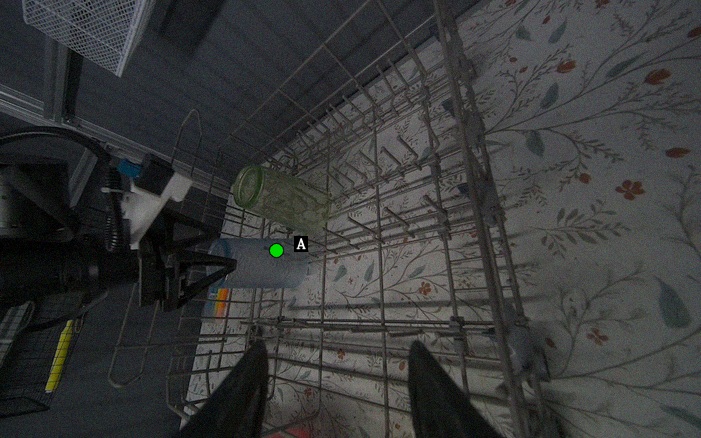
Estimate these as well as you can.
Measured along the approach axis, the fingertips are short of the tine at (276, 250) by 27 cm.
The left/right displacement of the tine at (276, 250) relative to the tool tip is 9 cm left.
